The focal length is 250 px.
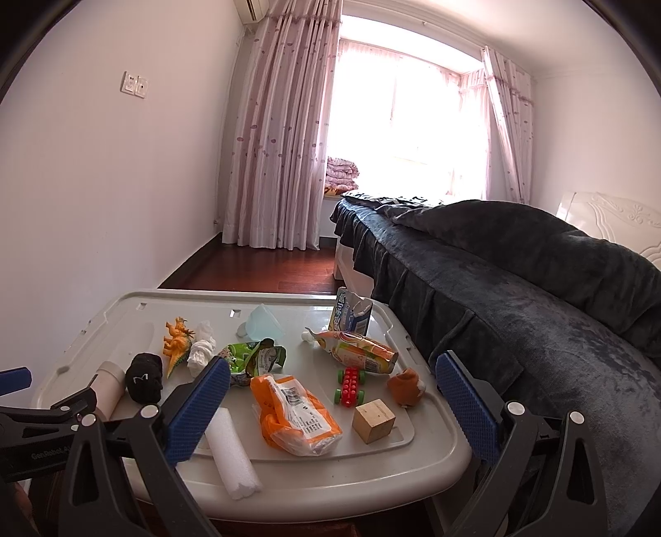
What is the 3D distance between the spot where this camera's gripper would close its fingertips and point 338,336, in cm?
24.9

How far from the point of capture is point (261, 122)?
5.300 feet

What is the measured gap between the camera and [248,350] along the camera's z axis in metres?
0.342

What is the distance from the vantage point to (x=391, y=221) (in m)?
0.810

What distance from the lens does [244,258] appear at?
1819 mm

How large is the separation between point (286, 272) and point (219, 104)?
4.571 ft

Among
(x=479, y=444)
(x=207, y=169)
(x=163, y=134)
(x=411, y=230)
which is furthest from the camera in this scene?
(x=207, y=169)

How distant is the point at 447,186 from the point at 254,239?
2.213 meters

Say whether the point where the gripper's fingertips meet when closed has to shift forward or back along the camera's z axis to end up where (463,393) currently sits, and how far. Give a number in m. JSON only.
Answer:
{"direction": "back", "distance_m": 0.051}

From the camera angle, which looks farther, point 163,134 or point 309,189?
point 309,189

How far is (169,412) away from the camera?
0.201 feet

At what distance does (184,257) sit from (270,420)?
144.4cm

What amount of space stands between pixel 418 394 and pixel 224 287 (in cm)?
131.7

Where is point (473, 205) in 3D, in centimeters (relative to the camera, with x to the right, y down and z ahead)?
(30.2, -17.4, 46.9)

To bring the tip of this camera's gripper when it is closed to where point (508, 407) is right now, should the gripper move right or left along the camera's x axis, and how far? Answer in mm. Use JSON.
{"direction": "right", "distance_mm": 55}

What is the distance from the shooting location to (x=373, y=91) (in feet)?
6.526

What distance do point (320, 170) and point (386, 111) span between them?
1105mm

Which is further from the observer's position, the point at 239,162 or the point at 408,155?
the point at 408,155

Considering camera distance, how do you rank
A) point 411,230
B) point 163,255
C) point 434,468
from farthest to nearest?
point 163,255
point 411,230
point 434,468

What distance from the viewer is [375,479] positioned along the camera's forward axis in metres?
0.207

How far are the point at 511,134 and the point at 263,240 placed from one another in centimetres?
279.1

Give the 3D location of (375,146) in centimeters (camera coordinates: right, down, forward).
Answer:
(41.5, -135.8, 217.1)

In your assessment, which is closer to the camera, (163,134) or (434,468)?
(434,468)

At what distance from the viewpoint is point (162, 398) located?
0.850ft

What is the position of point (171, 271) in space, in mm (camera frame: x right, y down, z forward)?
(-884, -86, 1190)

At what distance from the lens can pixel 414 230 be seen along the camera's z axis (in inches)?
25.98

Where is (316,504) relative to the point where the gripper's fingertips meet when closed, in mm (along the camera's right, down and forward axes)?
(-17, 170, 46)
